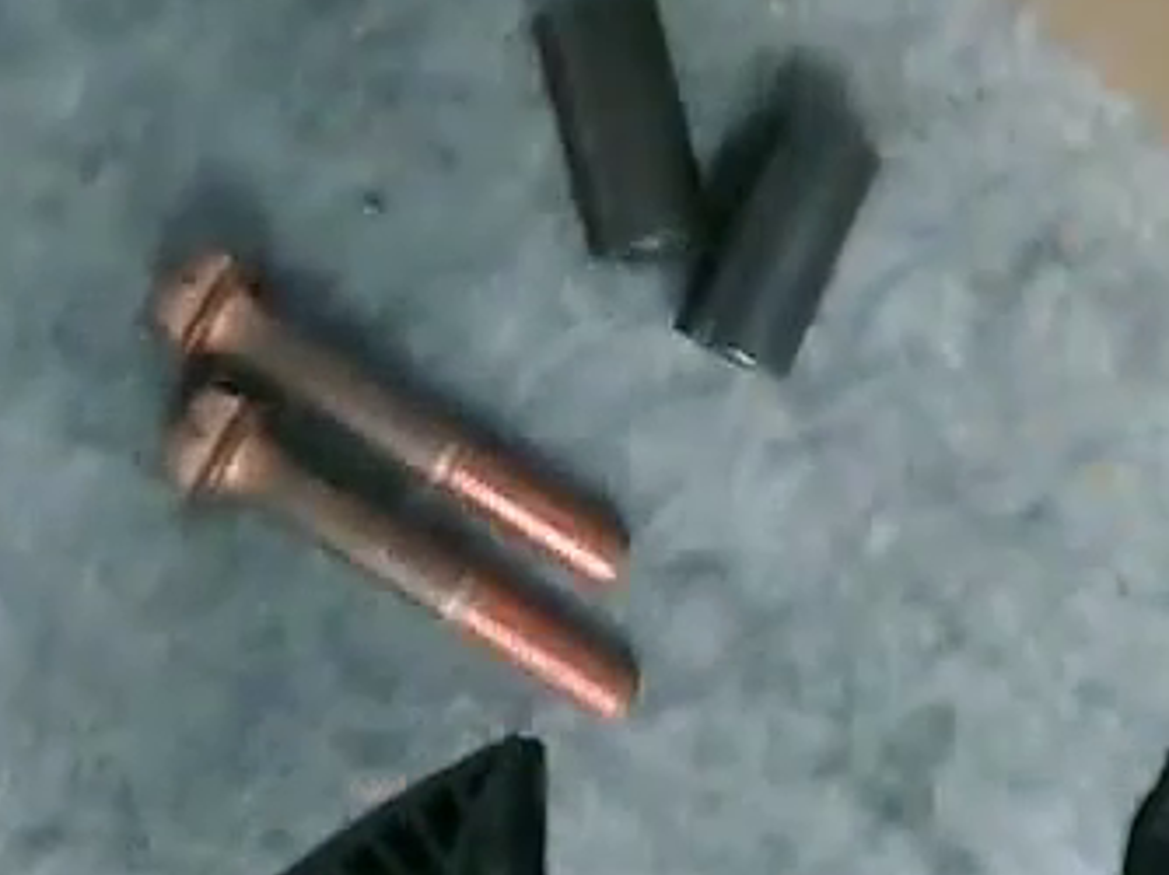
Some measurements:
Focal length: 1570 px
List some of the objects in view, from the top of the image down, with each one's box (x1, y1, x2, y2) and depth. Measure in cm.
1. copper bolt: [154, 256, 626, 584], 21.6 cm
2. copper bolt: [168, 388, 640, 718], 21.3 cm

